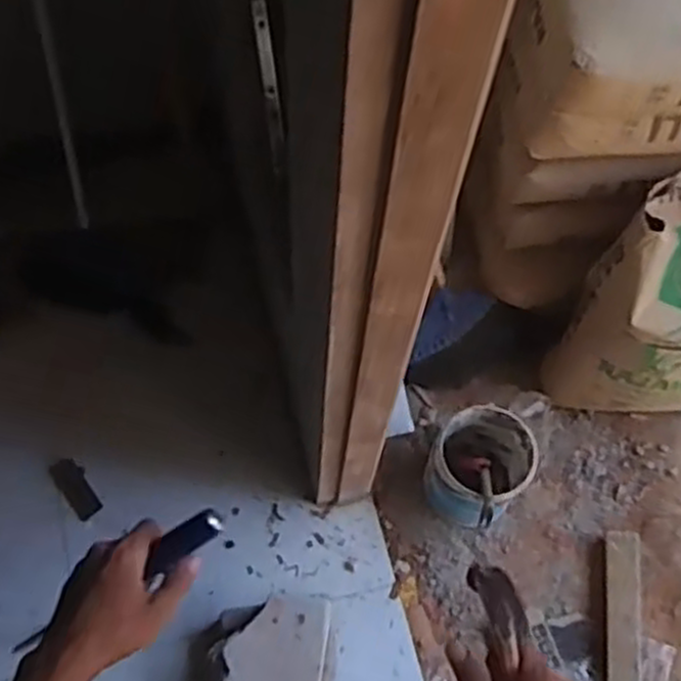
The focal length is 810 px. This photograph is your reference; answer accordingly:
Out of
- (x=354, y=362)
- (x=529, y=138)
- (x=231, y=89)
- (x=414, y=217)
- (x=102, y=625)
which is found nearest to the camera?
(x=102, y=625)

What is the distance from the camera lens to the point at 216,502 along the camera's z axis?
5.059ft

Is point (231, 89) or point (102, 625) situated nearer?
point (102, 625)

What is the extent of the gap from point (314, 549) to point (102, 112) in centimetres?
90.6

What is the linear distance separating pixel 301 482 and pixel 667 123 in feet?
2.984

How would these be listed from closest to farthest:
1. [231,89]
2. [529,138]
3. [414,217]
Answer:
[414,217]
[529,138]
[231,89]

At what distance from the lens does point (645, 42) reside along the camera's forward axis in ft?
3.985

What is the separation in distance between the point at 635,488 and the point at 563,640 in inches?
13.38

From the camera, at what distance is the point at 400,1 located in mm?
487

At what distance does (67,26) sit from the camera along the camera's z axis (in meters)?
1.439

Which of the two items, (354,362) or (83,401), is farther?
(83,401)

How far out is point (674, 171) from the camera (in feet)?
4.536

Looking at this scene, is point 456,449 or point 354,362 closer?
point 354,362

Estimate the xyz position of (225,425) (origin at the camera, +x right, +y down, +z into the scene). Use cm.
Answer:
(-23.5, 17.5, 163.9)

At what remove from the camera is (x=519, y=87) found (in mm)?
1326

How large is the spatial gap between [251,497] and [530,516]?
547 millimetres

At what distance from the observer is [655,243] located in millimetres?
1337

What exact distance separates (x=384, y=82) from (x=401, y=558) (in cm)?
118.3

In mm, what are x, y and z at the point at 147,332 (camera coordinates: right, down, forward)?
(-390, -14, 1630)

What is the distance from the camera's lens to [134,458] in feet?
5.265

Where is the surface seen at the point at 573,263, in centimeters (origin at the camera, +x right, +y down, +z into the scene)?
(43.7, -14.3, 156.4)

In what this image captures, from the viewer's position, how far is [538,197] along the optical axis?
4.797ft

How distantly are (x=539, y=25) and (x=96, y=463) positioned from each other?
108.5 centimetres
